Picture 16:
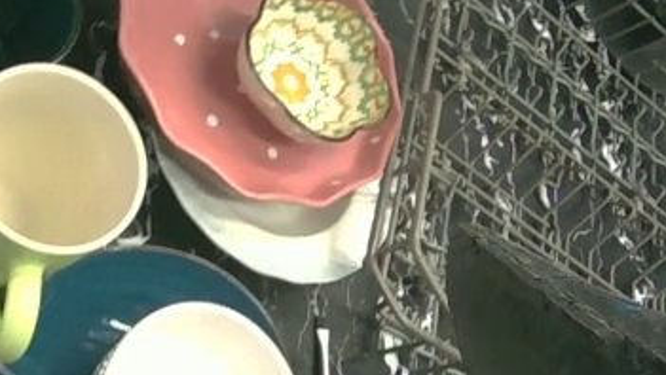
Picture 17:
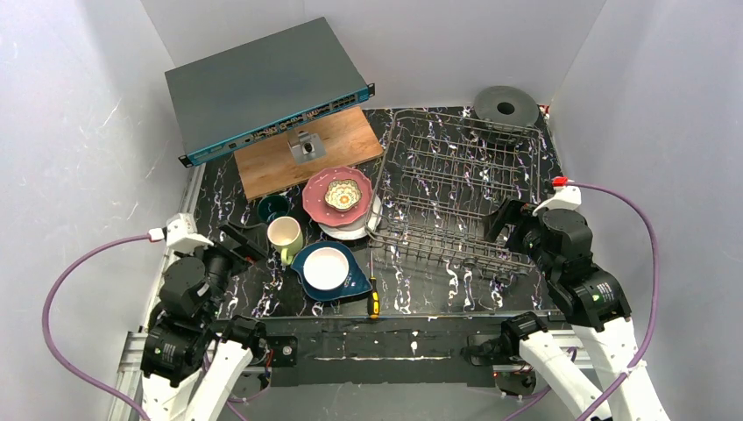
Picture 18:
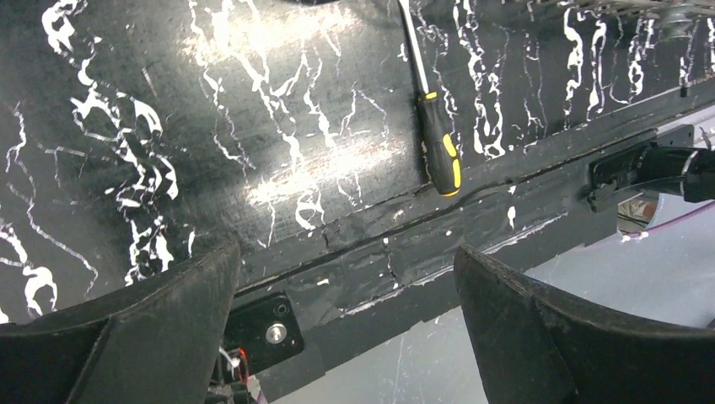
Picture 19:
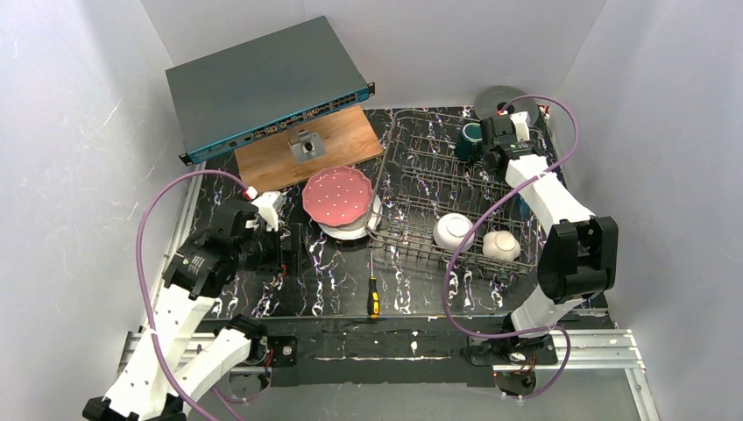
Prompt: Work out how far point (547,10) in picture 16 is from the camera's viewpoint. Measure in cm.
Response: I'd say 82.7 centimetres.

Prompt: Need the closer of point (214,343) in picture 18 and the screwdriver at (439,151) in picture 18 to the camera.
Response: Point (214,343) in picture 18 is closer.

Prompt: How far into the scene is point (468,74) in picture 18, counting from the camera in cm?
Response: Estimated at 36.8 centimetres.

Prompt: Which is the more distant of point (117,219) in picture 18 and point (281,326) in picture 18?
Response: Looks like point (281,326) in picture 18.

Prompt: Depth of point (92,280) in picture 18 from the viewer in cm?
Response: That's 28.7 centimetres.

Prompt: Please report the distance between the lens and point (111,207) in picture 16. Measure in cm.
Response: 34.1 centimetres, roughly.

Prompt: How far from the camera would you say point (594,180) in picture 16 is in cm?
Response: Looks like 77.1 centimetres.

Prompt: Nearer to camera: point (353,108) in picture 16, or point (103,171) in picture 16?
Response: Point (103,171) in picture 16, it seems.

